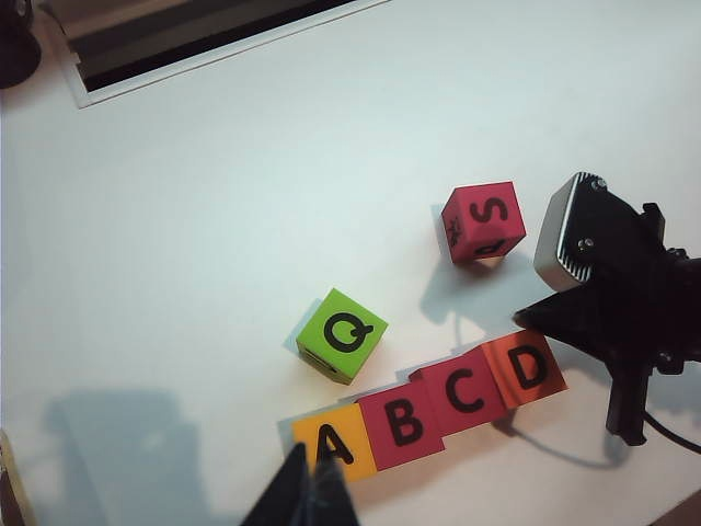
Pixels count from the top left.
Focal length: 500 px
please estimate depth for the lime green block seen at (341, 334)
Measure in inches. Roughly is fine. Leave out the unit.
15
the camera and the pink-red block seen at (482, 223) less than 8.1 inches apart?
no
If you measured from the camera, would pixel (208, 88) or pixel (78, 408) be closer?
pixel (78, 408)
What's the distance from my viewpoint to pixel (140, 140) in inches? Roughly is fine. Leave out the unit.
18
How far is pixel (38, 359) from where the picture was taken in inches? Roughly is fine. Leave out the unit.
16
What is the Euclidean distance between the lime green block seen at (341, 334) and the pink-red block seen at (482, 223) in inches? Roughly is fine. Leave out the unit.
6
